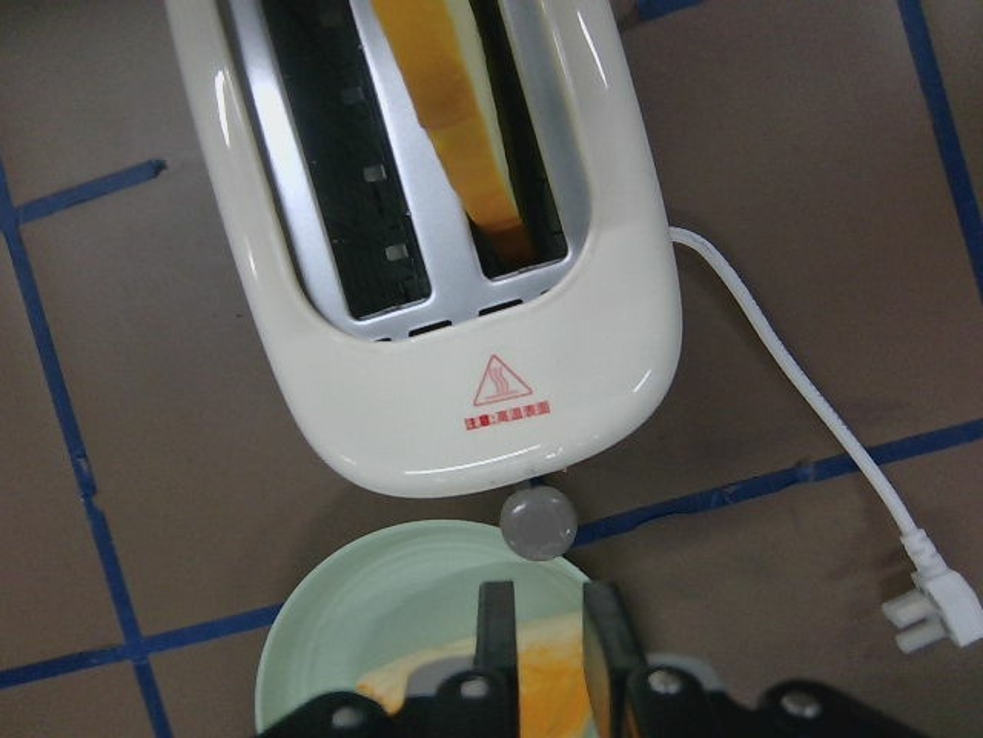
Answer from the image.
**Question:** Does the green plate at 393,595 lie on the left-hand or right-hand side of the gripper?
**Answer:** left

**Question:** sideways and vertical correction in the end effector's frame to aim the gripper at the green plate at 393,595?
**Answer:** 6.5 cm to the left, 7.7 cm down

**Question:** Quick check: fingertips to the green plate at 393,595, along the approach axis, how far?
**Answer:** 20.0 cm

